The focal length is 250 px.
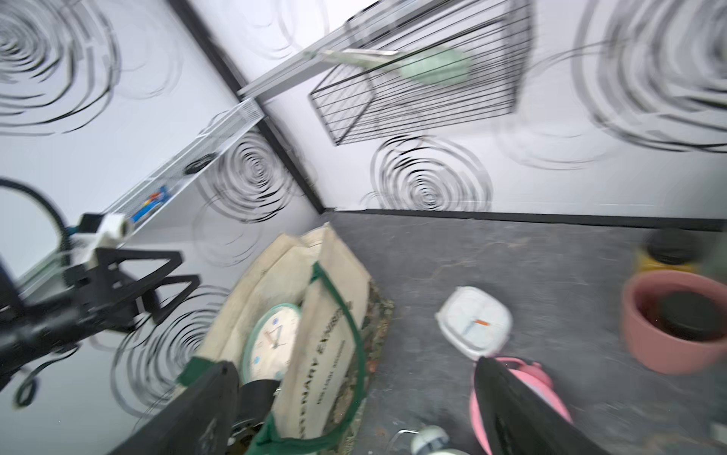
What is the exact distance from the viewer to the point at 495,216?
22.66 inches

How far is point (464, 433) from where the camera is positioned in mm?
347

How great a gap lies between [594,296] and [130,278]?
0.645 meters

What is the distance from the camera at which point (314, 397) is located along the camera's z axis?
32.2 cm

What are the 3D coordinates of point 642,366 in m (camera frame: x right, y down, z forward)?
(0.354, 0.161, 0.312)

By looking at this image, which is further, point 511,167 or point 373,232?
point 373,232

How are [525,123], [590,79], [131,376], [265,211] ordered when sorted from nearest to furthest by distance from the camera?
[590,79] < [525,123] < [131,376] < [265,211]

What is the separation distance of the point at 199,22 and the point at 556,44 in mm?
765

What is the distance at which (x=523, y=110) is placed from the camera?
0.433m

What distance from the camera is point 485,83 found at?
0.435 metres

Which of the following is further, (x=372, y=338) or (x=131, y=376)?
(x=131, y=376)

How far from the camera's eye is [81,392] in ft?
1.745

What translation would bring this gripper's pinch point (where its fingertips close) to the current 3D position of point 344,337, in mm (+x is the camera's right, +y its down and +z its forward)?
(-17, 103, 281)

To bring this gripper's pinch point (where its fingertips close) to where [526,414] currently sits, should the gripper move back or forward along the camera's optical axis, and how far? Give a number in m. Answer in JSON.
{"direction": "back", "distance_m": 0.026}

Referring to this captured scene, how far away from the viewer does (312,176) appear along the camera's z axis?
2.958 feet

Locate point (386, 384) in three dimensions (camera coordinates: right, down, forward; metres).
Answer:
(0.052, 0.253, 0.435)

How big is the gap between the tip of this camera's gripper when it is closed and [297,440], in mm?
233

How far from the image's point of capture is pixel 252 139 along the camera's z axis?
772mm

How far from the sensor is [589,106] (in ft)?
1.259

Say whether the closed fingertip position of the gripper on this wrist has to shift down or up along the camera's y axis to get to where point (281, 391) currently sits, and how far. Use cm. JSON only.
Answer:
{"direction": "down", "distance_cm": 10.7}

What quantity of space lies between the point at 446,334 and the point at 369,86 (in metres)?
0.476

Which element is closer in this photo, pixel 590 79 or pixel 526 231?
pixel 590 79

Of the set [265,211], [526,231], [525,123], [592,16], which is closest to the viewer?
[592,16]

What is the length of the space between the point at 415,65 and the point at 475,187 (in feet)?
1.050

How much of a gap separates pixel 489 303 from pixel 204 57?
84.2cm

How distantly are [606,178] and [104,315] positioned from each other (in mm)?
732

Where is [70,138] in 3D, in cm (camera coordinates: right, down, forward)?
(-56.2, -16.1, 49.8)
